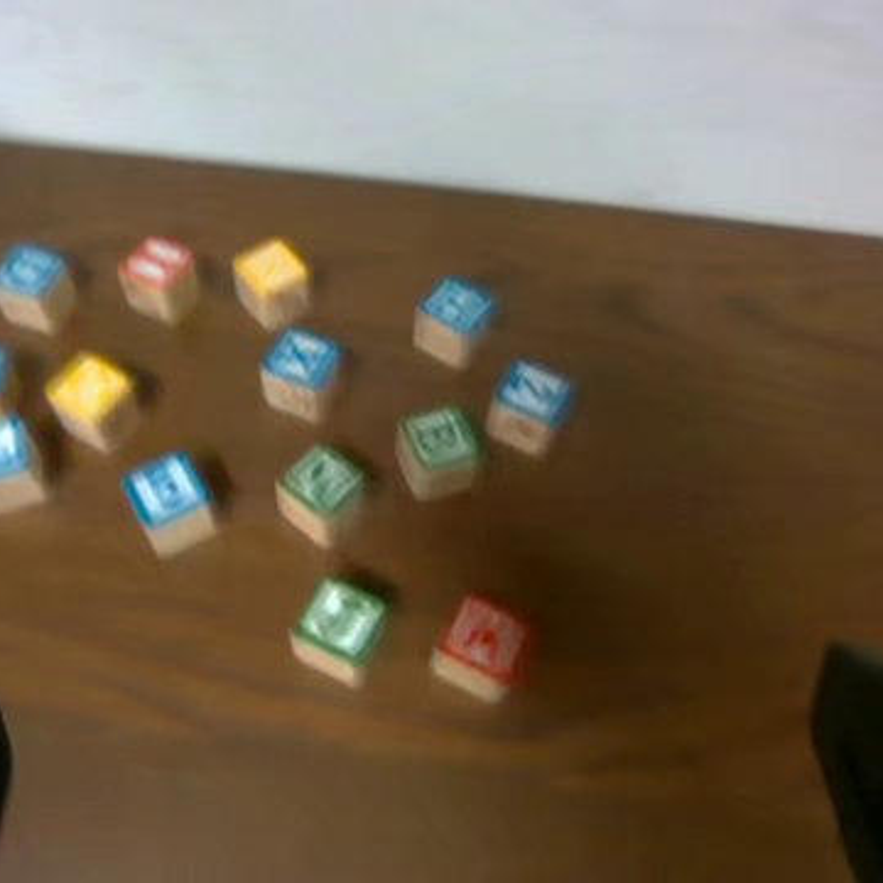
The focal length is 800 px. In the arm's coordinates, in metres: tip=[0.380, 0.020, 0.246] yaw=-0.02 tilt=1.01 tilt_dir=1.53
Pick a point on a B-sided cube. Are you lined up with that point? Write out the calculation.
B-sided cube: at (334, 636)
Spot straight below the gripper: below the image
Offset right in the image: about -0.014 m
Offset up in the image: about 0.088 m
Image right, in the arm's axes = (cos(yaw), sin(yaw)) = (cos(-0.02), sin(-0.02)) = (1.000, -0.020)
Image up, in the arm's axes = (-sin(yaw), cos(yaw)) = (0.020, 1.000)
Move = offset right * image right + offset up * image up = -0.014 * (1.000, -0.020) + 0.088 * (0.020, 1.000) = (-0.012, 0.088) m
New position = tip + move = (0.380, 0.020) + (-0.012, 0.088) = (0.368, 0.108) m
Length of the move = sqrt((-0.012)^2 + 0.088^2) = 0.089 m
Lined up (within 0.02 m)? 0.089 >= 0.02, so no
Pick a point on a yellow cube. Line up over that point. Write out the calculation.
Yellow cube: at (89, 391)
Spot straight below the gripper: below the image
Offset right in the image: about -0.138 m
Offset up in the image: about 0.206 m
Image right, in the arm's axes = (cos(yaw), sin(yaw)) = (cos(-0.02), sin(-0.02)) = (1.000, -0.020)
Image up, in the arm's axes = (-sin(yaw), cos(yaw)) = (0.020, 1.000)
Move = offset right * image right + offset up * image up = -0.138 * (1.000, -0.020) + 0.206 * (0.020, 1.000) = (-0.134, 0.209) m
New position = tip + move = (0.380, 0.020) + (-0.134, 0.209) = (0.246, 0.229) m
Length of the move = sqrt((-0.134)^2 + 0.209^2) = 0.248 m
Already lined up (within 0.02 m)? 0.248 >= 0.02, so no
